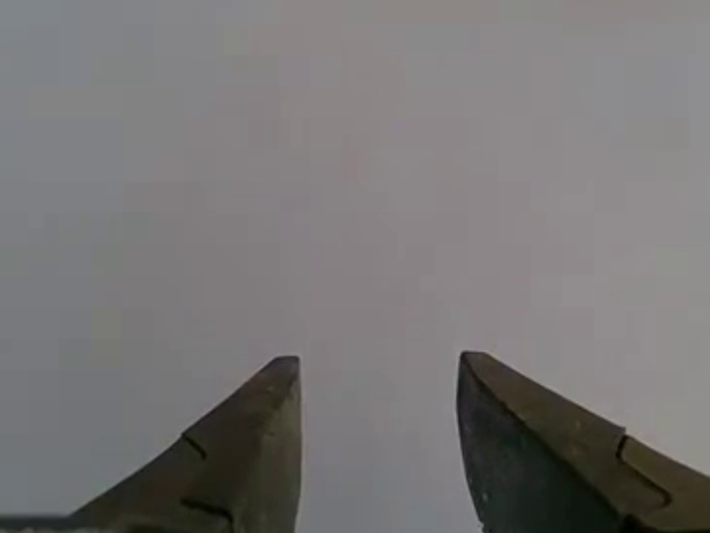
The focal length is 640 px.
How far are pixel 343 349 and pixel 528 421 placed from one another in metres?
0.097

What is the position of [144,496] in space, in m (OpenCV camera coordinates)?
(-0.020, 0.022, 0.060)

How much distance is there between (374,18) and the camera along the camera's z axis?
0.694ft

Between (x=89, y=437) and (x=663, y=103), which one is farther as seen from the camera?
(x=663, y=103)

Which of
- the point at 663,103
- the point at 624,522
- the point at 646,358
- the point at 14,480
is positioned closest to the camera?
the point at 624,522

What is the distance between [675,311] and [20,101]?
204mm

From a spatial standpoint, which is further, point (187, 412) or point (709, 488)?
point (187, 412)

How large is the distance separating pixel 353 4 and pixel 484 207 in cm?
8.2

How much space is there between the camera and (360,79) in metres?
0.203

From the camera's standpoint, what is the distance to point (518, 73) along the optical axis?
20.9cm

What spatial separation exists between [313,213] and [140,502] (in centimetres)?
13.4

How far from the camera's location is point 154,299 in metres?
0.174

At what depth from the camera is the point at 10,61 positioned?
0.195 m

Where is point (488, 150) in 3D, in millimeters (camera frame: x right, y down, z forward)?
(40, -35, 199)

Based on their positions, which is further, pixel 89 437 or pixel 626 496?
pixel 89 437

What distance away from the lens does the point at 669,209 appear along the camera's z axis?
198 millimetres

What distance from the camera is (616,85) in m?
0.211

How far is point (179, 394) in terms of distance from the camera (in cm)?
16.7

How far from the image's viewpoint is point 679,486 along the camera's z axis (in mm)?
65

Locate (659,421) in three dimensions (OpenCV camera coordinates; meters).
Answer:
(0.082, 0.042, 0.177)

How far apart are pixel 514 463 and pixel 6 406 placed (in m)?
0.138

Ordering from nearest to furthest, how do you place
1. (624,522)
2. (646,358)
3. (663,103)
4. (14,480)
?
(624,522), (14,480), (646,358), (663,103)
